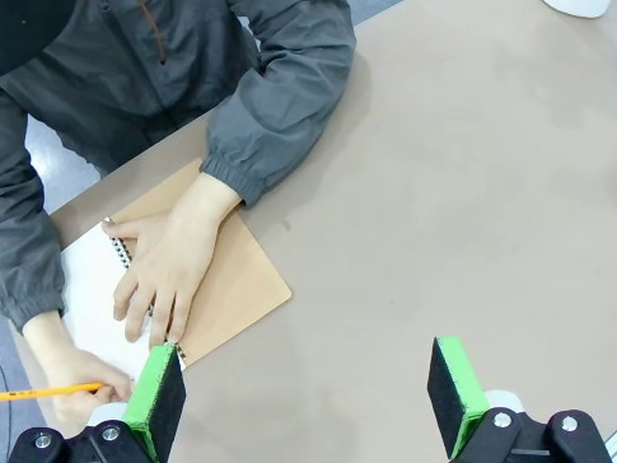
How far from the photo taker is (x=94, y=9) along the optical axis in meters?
0.43

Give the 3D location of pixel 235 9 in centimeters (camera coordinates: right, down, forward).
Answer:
(-8.5, -26.7, 50.5)

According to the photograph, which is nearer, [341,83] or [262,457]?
[262,457]

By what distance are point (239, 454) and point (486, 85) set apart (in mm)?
515

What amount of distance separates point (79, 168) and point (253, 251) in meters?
1.37

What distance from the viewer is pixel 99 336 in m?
0.48

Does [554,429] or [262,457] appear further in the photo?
[262,457]

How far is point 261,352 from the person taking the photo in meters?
0.47

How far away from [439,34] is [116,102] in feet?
1.47

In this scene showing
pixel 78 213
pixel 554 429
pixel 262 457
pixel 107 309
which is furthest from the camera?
pixel 78 213

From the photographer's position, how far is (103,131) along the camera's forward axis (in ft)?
1.98

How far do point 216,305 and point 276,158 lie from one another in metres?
0.17

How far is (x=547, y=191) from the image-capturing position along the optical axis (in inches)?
19.00

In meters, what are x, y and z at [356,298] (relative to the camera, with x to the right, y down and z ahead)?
(0.050, 0.069, 0.472)

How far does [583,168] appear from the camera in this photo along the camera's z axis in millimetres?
485

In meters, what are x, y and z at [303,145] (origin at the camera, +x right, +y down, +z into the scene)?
(-0.005, -0.092, 0.489)

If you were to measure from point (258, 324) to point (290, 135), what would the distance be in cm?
20.3

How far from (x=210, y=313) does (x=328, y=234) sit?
0.503 feet

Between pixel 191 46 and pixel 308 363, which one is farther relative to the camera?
pixel 191 46

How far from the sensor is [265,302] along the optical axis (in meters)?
0.48

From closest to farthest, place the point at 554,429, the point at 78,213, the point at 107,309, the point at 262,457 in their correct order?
the point at 554,429 < the point at 262,457 < the point at 107,309 < the point at 78,213

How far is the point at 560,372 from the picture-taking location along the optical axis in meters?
0.42

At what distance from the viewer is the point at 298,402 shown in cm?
44.5
